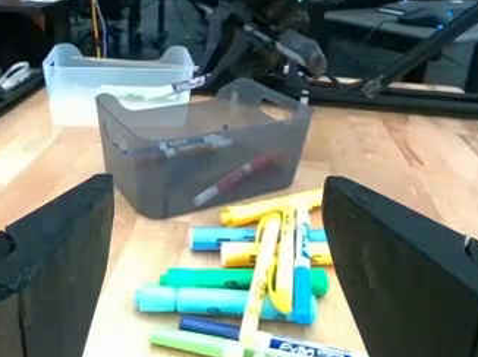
**The grey bin located at (238, 130): left or right of the hand?**
Right

**For this image, determine the depth of the grey bin located at (238, 130). Roughly is fine.**
0.42 m

**up or down in the cam view to aim at the blue marker pen located at (160, 299)**
Down

**Along the gripper's pointing direction, would the blue marker pen located at (160, 299) lie beyond a 0.07 m advance?**
Yes

**how far is the blue marker pen located at (160, 299) off the gripper centerline, left or right? Roughly is fine.**
0.02 m to the left

